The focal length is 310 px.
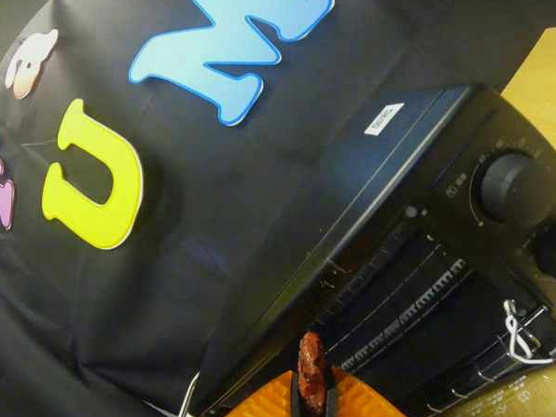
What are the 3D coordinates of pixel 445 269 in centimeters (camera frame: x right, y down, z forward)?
(16.4, 6.4, 25.5)

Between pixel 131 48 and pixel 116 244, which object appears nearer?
pixel 131 48

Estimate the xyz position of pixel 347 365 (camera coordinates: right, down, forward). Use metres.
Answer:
(0.079, 0.208, 0.301)

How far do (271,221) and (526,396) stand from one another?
0.514 meters

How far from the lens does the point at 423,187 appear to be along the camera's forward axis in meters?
0.111

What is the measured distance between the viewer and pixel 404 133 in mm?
130

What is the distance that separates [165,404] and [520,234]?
960 millimetres

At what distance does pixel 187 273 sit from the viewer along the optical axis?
2.008 feet

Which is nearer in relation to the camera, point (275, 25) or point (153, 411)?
point (275, 25)

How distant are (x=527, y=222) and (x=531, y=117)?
13.63 inches

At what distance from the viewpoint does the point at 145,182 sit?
57.1 cm

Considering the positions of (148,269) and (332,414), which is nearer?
(332,414)

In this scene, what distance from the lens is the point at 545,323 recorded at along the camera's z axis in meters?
0.124

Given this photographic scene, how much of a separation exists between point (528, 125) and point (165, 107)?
55.8 centimetres

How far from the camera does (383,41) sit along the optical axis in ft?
1.415

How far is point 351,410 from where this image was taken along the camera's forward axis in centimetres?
8.0

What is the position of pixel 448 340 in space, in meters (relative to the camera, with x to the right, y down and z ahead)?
(0.154, 0.133, 0.216)

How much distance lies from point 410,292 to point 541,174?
0.708 ft

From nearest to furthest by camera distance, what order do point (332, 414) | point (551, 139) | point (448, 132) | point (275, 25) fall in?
point (332, 414), point (448, 132), point (551, 139), point (275, 25)

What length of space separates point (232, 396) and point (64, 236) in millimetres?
710

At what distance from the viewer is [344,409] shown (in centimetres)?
8.1

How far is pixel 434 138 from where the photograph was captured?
105 mm

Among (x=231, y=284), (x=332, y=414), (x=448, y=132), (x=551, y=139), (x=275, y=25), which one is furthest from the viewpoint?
(x=231, y=284)
